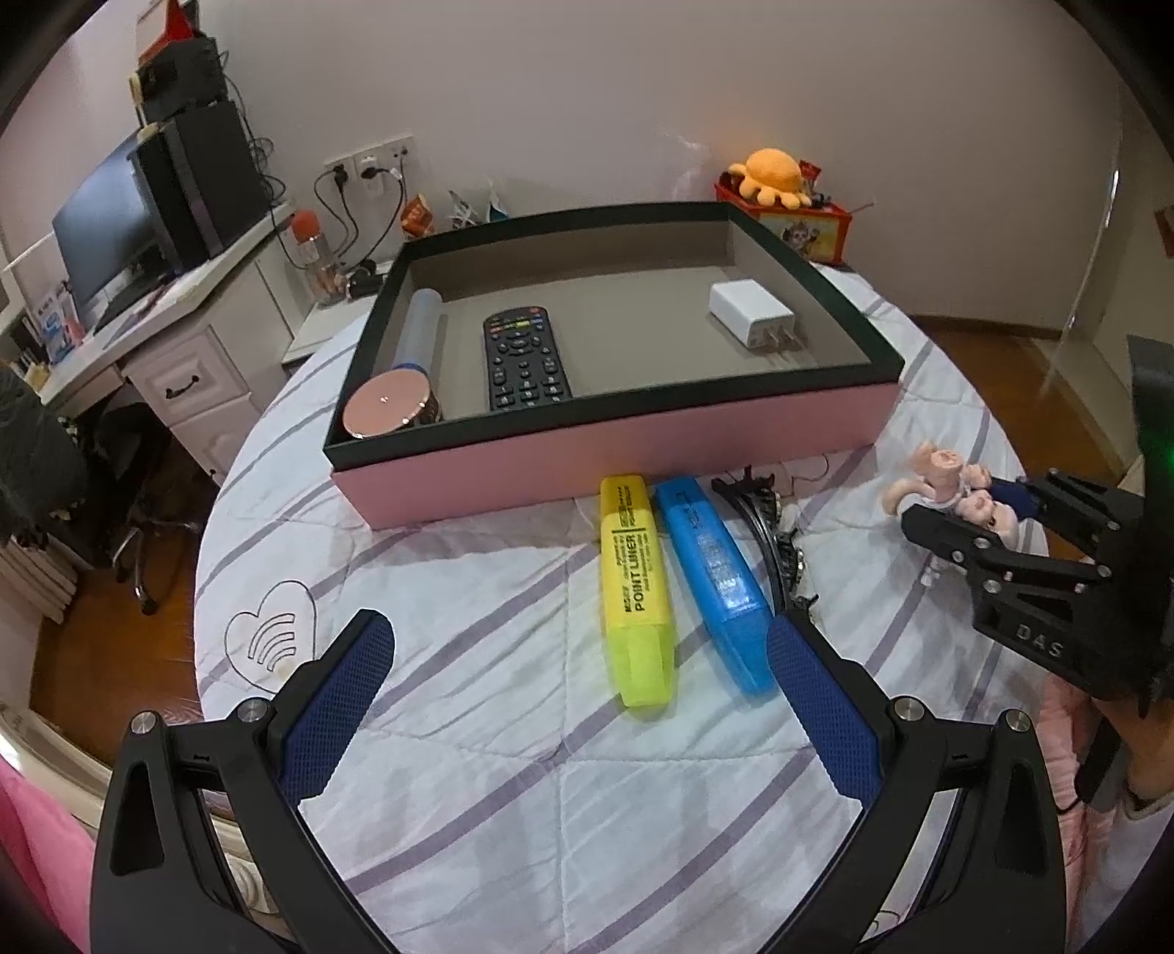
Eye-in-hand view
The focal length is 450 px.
Q1. Trimming a strip off just one side edge, which side, left or right, would you crop to cut out the white charger but keep the black remote?
A1. right

Q2. Using only one horizontal arrow key, which one, left or right, walks a crosshair from the white charger onto the black remote?
A2. left

